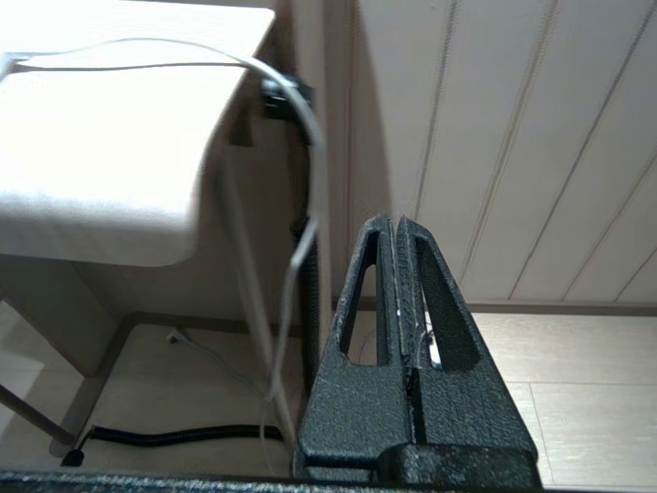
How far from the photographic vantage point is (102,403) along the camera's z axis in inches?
33.44

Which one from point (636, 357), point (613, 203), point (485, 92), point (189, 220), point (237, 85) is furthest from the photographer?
point (636, 357)

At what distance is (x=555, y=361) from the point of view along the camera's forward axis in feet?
3.18

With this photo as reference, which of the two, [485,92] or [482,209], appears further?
[482,209]

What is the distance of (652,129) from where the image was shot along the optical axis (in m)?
0.67

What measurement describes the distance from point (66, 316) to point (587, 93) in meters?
0.93

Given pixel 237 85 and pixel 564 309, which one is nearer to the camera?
pixel 237 85

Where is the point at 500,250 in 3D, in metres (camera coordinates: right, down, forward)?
(0.373, 0.008, 0.932)

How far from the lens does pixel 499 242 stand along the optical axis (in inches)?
35.90

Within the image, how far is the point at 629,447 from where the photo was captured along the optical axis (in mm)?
851

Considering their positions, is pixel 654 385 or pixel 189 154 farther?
pixel 654 385

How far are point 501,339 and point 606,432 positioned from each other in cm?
27.6

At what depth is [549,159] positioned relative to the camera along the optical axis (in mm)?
734

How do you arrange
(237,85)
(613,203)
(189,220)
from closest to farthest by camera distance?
1. (189,220)
2. (237,85)
3. (613,203)

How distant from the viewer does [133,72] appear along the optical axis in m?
0.33

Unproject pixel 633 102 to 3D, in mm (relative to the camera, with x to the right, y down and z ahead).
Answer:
(463, -219, 636)

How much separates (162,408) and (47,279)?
30.3 cm

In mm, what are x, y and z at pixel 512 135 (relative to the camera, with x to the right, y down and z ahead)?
(301, -181, 703)

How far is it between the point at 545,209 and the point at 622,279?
347 mm

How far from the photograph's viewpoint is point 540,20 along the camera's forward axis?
1.833ft

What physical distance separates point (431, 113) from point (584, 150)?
0.28 metres

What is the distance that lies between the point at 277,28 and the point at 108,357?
2.507ft

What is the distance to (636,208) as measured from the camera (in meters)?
0.81
